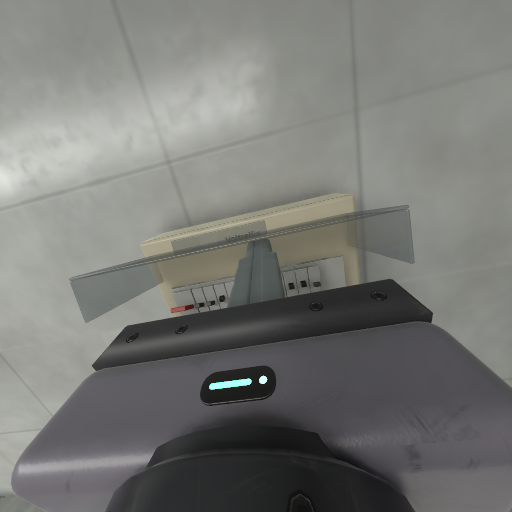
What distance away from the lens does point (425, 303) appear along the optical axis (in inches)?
15.01

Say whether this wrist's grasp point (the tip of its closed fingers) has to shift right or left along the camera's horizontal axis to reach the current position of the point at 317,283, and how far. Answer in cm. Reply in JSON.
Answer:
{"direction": "right", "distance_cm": 8.1}

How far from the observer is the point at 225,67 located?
0.894 ft

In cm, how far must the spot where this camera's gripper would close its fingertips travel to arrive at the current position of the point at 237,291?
8.4

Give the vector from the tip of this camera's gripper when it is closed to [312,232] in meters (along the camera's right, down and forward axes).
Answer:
(0.075, -0.029, 0.085)

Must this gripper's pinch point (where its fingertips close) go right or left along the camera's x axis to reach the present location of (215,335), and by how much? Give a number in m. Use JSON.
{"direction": "left", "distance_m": 0.019}

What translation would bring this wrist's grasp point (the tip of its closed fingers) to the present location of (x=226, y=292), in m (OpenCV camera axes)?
(-0.051, 0.061, 0.111)

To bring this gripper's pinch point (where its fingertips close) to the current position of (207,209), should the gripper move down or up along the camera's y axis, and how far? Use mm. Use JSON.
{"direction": "up", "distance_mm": 78}

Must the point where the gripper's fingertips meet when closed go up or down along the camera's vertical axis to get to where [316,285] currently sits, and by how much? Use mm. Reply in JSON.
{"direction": "down", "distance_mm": 46}

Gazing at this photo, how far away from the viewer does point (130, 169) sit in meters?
0.324

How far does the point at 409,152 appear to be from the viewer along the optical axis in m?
0.296

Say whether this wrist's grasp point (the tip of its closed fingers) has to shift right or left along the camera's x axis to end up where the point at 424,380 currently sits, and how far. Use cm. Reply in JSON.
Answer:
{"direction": "right", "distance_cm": 3.0}

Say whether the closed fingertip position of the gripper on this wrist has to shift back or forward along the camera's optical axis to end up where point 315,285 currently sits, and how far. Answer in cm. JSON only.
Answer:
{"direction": "forward", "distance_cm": 8.2}

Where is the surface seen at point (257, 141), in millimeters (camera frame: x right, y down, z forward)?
(2, -180, 301)

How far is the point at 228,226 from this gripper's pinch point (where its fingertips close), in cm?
10.6

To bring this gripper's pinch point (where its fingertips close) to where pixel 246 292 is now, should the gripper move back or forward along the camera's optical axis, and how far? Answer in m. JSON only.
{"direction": "back", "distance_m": 0.083}

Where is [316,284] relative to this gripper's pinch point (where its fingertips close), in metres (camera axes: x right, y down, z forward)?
(0.080, 0.045, 0.082)
